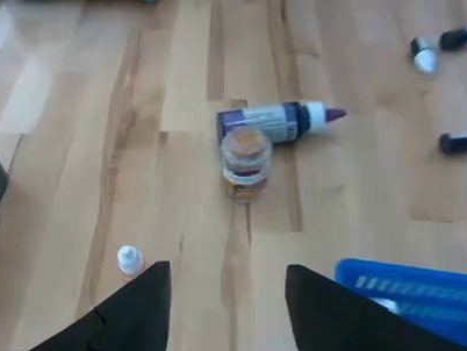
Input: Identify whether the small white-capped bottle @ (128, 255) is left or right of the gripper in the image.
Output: Left.
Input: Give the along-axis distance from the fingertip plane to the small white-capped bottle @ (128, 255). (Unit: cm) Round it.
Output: About 14 centimetres.
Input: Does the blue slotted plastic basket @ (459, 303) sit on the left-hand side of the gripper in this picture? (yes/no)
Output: No.
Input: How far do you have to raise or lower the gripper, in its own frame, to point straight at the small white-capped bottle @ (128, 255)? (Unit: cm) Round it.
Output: Down 6 centimetres.
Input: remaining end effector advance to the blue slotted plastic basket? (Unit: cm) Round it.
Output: About 11 centimetres.
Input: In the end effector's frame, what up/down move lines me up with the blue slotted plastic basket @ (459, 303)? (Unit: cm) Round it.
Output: Down 8 centimetres.
